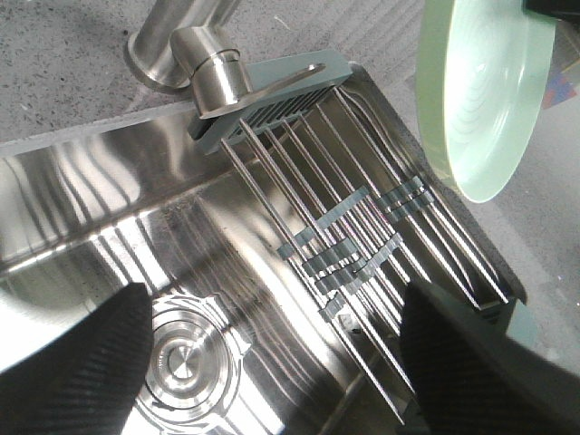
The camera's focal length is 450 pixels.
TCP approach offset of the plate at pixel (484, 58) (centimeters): 19.1
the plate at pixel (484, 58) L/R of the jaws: right
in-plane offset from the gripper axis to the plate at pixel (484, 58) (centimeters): 13.0 to the right, 5.0 up
